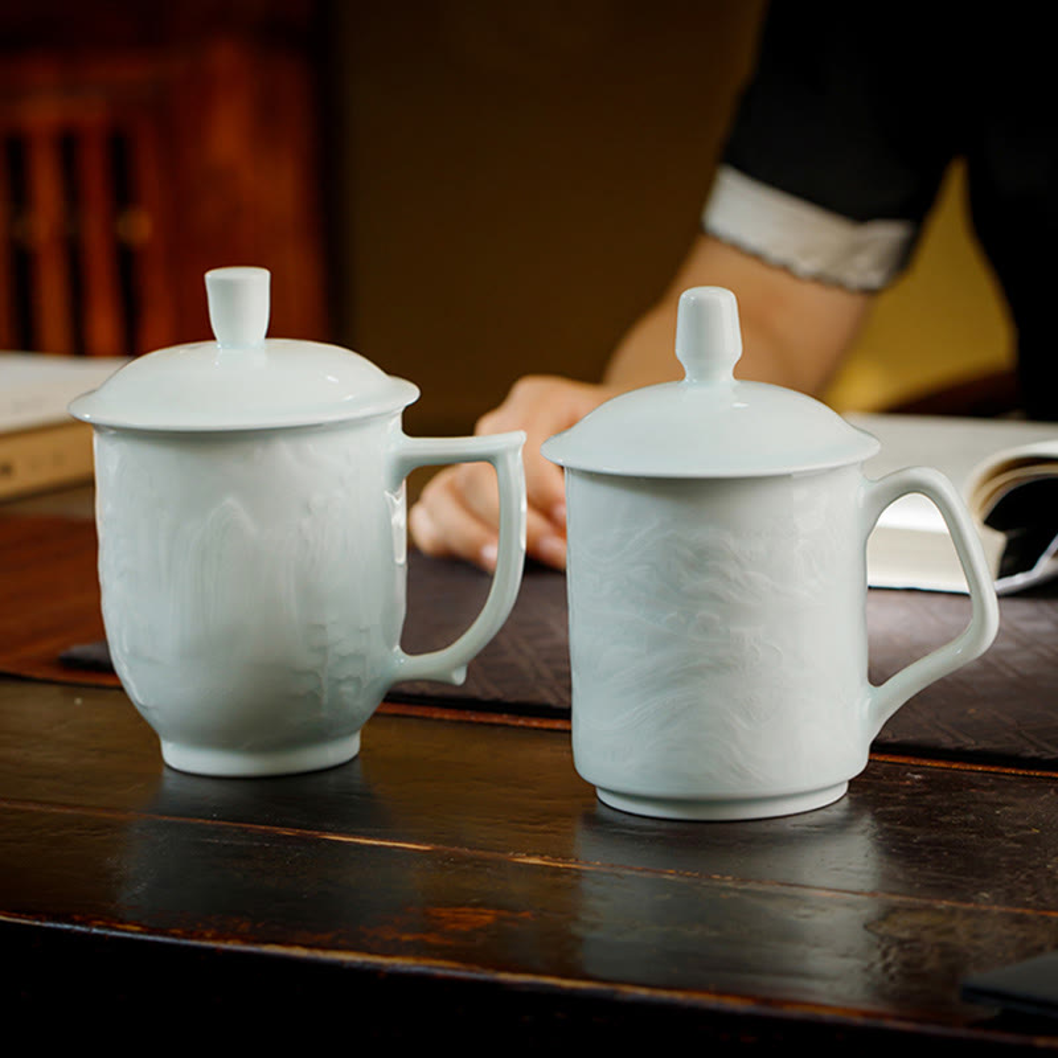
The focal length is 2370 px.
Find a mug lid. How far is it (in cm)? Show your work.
Pixel: (241, 373)
Opposite edges: (72, 405), (415, 386)
Apparent size = √((415 - 72)² + (405 - 386)²) = 344 px
Real size ≈ 9.8 cm
Distance from the camera = focal length × real size / apparent size = 2370 × 9.8 / 344 = 67.5 cm
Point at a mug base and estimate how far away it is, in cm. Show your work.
Pixel: (722, 804)
Opposite edges: (603, 802), (844, 794)
Apparent size = √((844 - 603)² + (802 - 794)²) = 241 px
Real size ≈ 6.6 cm
Distance from the camera = focal length × real size / apparent size = 2370 × 6.6 / 241 = 64.9 cm
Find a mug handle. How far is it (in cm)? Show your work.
Pixel: (974, 581)
Opposite edges: (929, 684), (934, 470)
Apparent size = √((934 - 929)² + (684 - 470)²) = 214 px
Real size ≈ 5.8 cm
Distance from the camera = focal length × real size / apparent size = 2370 × 5.8 / 214 = 64.2 cm
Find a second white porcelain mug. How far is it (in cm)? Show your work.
Pixel: (730, 590)
Opposite edges: (710, 288), (746, 816)
Apparent size = √((746 - 710)² + (816 - 288)²) = 529 px
Real size ≈ 14.2 cm
Distance from the camera = focal length × real size / apparent size = 2370 × 14.2 / 529 = 63.6 cm
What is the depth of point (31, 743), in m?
0.74
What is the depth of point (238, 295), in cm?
68.3
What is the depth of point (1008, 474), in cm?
88.3
